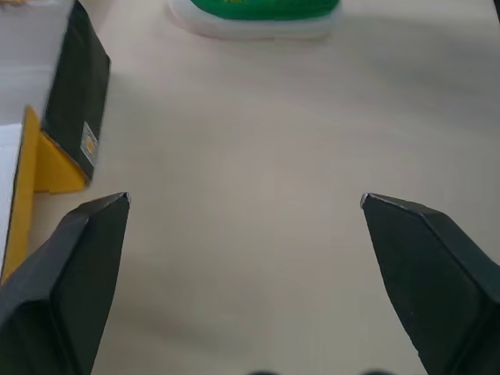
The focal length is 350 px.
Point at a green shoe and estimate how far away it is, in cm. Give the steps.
Location: (213, 6)
Opposite edges: (170, 7), (340, 7)
Apparent span = 340 - 170 = 170 px
Real span ≈ 15.7 cm
Distance from the camera = focal length × real span / apparent span = 350 × 15.7 / 170 = 32.3 cm
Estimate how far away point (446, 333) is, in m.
0.068
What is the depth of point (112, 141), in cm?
27.1
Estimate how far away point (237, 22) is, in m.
0.315
